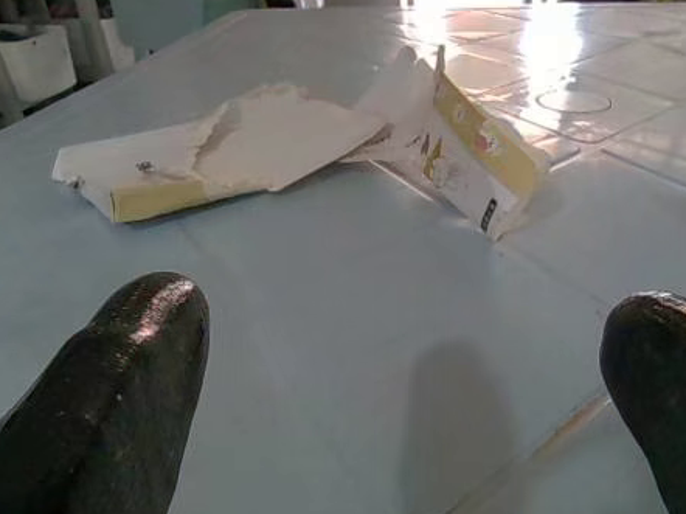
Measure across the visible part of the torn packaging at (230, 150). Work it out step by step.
Actual size ≈ 15.9 cm
Endpoints: (82, 196), (361, 110)
Size in pixels = √((361 - 82)² + (196 - 110)²) = 292 px
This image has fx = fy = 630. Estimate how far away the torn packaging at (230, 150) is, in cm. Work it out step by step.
Distance = focal length · actual size / size in pixels = 630 · 15.9 / 292 = 34.3 cm
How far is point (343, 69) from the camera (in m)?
0.54
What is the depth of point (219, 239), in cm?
28.1
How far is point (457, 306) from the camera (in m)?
0.23
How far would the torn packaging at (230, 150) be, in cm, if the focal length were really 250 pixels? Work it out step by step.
Distance = focal length · actual size / size in pixels = 250 · 15.9 / 292 = 13.6 cm
